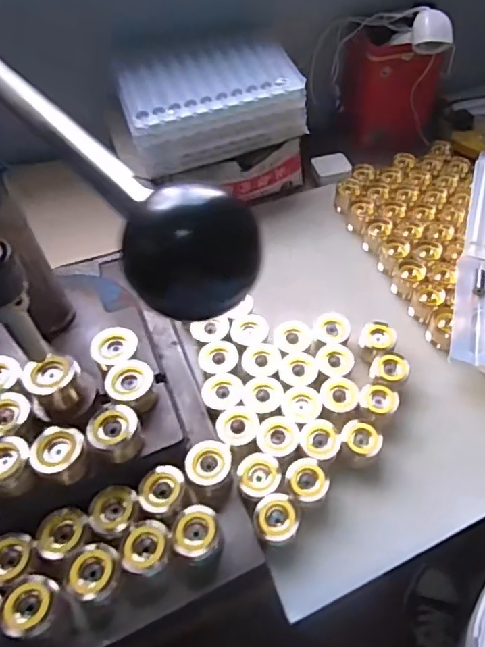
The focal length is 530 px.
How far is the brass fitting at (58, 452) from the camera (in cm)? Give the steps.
Edge pixels: (58, 426), (58, 483)
Real size ≈ 4.7 cm
Apparent size = 483 - 426 = 57 px
Distance = focal length · real size / apparent size = 530 · 4.7 / 57 = 43.7 cm
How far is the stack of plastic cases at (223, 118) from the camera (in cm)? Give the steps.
Edge pixels: (123, 117), (305, 84)
Real size ≈ 24.8 cm
Apparent size = √((305 - 123)² + (117 - 84)²) = 185 px
Distance = focal length · real size / apparent size = 530 · 24.8 / 185 = 71.0 cm
